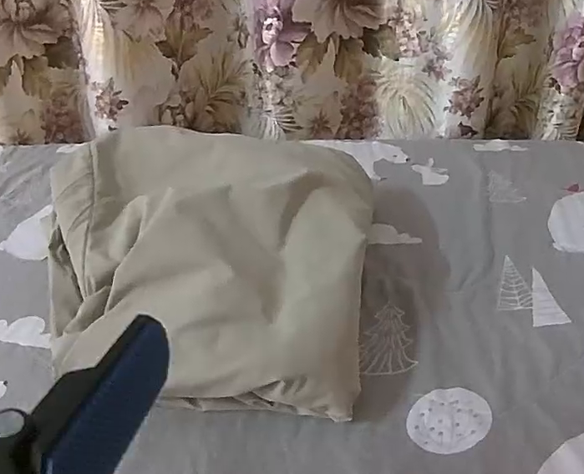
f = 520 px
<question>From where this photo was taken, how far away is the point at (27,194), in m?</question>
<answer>0.587 meters</answer>
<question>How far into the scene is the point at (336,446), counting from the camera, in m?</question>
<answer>0.315 meters</answer>
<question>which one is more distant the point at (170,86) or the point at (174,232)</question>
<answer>The point at (170,86)</answer>
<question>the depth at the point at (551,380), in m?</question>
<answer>0.336 meters</answer>
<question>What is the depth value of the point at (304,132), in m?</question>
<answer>0.746 meters</answer>
